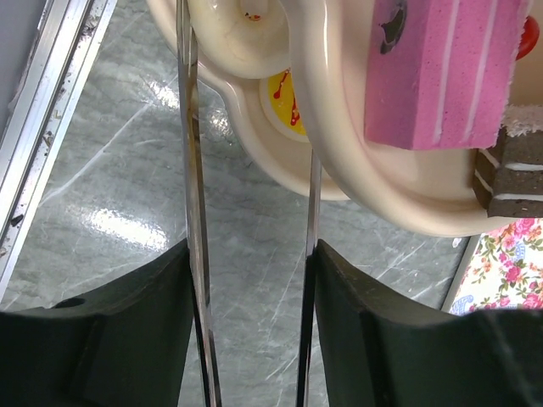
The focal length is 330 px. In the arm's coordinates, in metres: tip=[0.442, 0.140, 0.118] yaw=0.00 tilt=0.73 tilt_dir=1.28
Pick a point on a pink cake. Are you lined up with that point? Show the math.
Pink cake: pixel (444, 54)
Where the gripper would land if it went straight down: (229, 203)
Error right in the image ~ 0.039 m
Error up in the image ~ 0.069 m
Image right, in the arm's axes = (cos(yaw), sin(yaw)) = (cos(0.00), sin(0.00)) = (1.000, 0.000)
Image up, in the arm's axes = (-sin(yaw), cos(yaw)) = (0.000, 1.000)
Move = error right * image right + error up * image up = 0.039 * (1.000, 0.000) + 0.069 * (0.000, 1.000) = (0.039, 0.069) m
New position = tip + move = (0.442, 0.140) + (0.039, 0.069) = (0.481, 0.209) m
Length of the move = sqrt(0.039**2 + 0.069**2) = 0.079 m
Lined up (within 0.02 m)? 0.079 >= 0.02, so no
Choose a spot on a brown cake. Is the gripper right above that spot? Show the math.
Brown cake: pixel (507, 178)
Where the gripper would land if it went straight down: (229, 203)
Error right in the image ~ 0.078 m
Error up in the image ~ 0.034 m
Image right, in the arm's axes = (cos(yaw), sin(yaw)) = (cos(0.00), sin(0.00)) = (1.000, 0.000)
Image up, in the arm's axes = (-sin(yaw), cos(yaw)) = (0.000, 1.000)
Move = error right * image right + error up * image up = 0.078 * (1.000, 0.000) + 0.034 * (0.000, 1.000) = (0.078, 0.034) m
New position = tip + move = (0.442, 0.140) + (0.078, 0.034) = (0.520, 0.174) m
Length of the move = sqrt(0.078**2 + 0.034**2) = 0.085 m
Lined up (within 0.02 m)? 0.085 >= 0.02, so no
